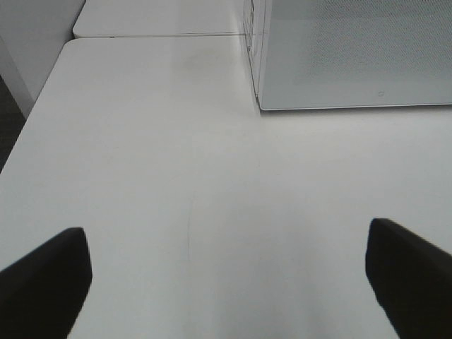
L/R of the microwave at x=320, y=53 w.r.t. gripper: Right.
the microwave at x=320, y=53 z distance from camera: 0.461 m.
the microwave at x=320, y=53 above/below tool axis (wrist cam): 0.033 m up.
